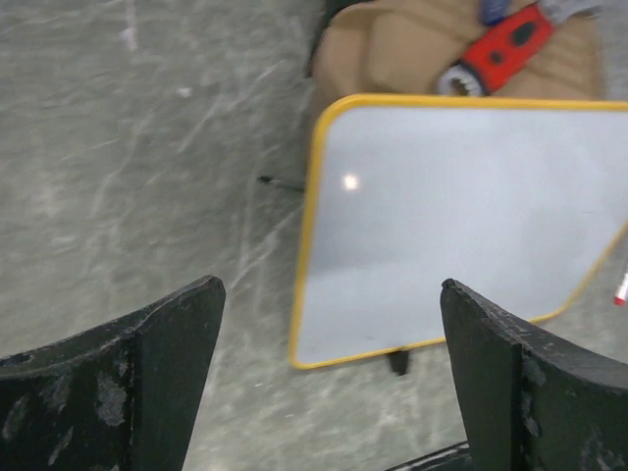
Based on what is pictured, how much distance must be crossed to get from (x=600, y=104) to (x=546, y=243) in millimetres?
146

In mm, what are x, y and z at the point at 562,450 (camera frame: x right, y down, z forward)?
(39, 34, 62)

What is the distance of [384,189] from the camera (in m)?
0.29

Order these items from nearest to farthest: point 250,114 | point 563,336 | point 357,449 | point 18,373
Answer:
point 18,373 < point 357,449 < point 250,114 < point 563,336

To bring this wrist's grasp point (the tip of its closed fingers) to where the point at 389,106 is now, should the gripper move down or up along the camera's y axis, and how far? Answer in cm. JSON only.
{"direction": "up", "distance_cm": 9.5}

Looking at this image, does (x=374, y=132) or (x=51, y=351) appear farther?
(x=374, y=132)

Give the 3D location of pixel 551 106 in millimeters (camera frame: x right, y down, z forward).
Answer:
(165, -89, 279)

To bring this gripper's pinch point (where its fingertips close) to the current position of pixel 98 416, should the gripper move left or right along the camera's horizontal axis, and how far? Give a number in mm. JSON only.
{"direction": "left", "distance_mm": 44}

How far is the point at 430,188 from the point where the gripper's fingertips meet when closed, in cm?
17.9

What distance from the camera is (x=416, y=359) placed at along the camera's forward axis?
47.6cm

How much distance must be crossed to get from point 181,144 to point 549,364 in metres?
0.44

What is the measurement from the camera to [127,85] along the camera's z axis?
17.69 inches

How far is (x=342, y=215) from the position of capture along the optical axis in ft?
0.97

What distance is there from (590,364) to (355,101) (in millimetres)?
198

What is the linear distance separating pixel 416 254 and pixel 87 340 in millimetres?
288

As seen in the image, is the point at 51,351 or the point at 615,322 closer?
the point at 51,351

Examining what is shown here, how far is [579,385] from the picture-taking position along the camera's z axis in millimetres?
57

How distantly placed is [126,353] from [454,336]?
0.09m

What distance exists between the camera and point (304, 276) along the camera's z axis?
1.082 feet

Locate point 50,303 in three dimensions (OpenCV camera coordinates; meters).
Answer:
(-0.232, 0.060, 0.391)

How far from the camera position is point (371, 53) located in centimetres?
29.0

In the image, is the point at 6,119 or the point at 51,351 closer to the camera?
the point at 51,351

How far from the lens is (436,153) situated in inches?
11.05

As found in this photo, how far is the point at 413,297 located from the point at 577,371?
331mm

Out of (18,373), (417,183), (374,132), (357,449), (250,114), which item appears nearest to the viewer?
(18,373)

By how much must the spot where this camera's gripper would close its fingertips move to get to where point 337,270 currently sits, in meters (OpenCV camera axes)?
(0.013, 0.009, 0.186)

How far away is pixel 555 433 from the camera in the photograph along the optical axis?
2.49 inches
